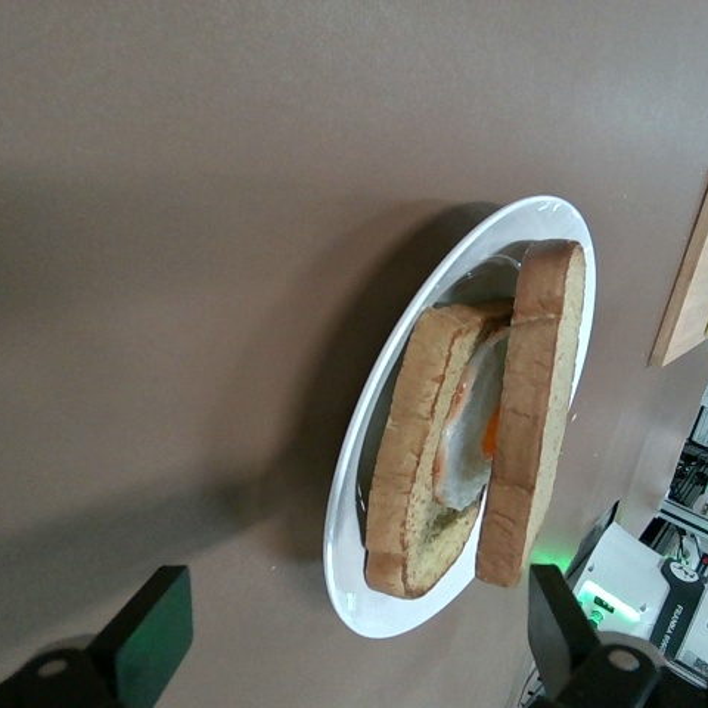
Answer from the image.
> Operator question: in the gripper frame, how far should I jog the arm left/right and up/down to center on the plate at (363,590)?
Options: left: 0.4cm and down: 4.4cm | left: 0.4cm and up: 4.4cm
left: 0.4cm and down: 4.4cm
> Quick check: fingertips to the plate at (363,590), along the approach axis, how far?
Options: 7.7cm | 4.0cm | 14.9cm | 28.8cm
7.7cm
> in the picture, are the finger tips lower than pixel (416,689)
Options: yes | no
no
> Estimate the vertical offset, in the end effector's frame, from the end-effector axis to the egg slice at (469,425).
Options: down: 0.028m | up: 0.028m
up: 0.028m
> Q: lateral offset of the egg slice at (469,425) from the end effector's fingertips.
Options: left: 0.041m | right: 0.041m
right: 0.041m
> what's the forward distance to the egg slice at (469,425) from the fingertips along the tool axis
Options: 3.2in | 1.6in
3.2in
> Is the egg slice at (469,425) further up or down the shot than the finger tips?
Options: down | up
up
